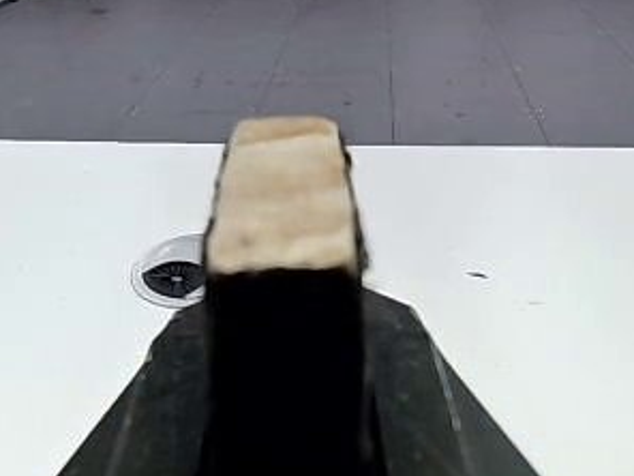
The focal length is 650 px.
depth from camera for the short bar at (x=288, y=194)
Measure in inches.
About 2.8 in.
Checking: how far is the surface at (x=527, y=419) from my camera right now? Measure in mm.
About 220 mm.
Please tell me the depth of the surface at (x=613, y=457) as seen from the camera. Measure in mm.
About 207 mm.
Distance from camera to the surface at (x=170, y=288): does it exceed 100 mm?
Yes.
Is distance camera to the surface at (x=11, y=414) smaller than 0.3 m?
Yes.
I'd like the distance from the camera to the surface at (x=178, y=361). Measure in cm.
About 7.5 cm.
